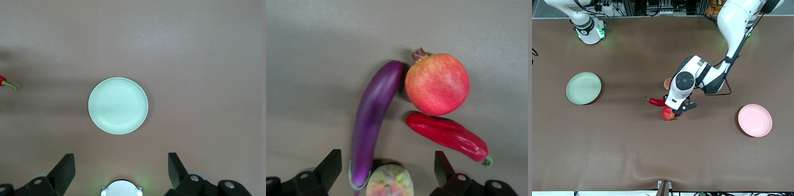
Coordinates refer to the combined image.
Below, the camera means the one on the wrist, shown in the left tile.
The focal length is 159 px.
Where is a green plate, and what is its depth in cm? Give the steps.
Pixel: (118, 106)
Edges: (88, 106), (148, 106)
Size in pixels = 148 - 88 = 60 px
Actual size ≈ 22.6 cm
Depth = focal length * actual size / size in pixels = 159 * 22.6 / 60 = 59.9 cm
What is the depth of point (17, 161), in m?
0.672
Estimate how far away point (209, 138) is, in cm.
65.5
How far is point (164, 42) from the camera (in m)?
0.560
